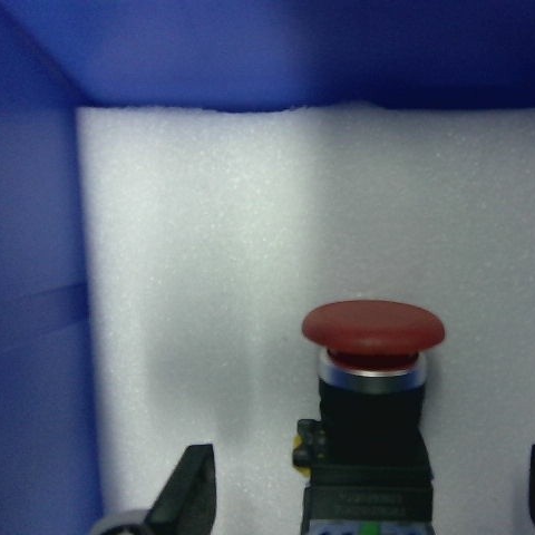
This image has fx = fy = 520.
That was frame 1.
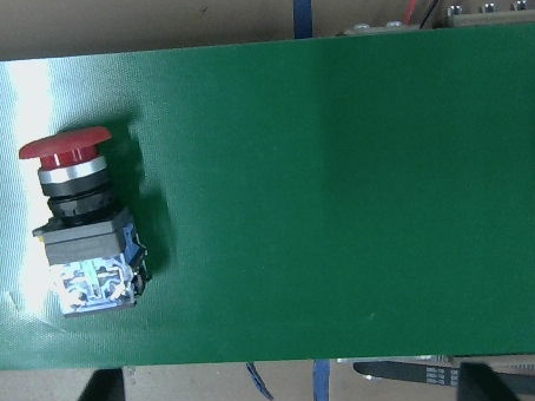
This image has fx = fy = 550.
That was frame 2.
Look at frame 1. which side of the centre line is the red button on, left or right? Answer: right
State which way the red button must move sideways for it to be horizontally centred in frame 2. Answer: right
